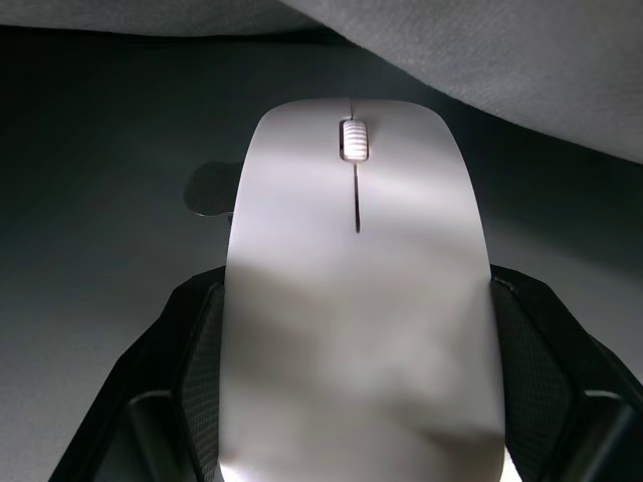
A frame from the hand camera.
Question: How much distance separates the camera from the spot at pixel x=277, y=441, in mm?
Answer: It's 73 mm away.

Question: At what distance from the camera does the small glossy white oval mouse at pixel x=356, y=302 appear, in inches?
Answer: The depth is 3.1 in.

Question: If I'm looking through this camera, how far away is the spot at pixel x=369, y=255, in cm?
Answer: The camera is 8.3 cm from the spot at pixel x=369, y=255.

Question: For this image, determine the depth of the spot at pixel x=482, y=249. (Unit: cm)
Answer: It's 8.5 cm away.

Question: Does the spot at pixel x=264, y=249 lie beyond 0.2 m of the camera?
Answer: No

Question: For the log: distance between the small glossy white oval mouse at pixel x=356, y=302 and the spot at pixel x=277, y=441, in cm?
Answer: About 3.0 cm, straight-line.

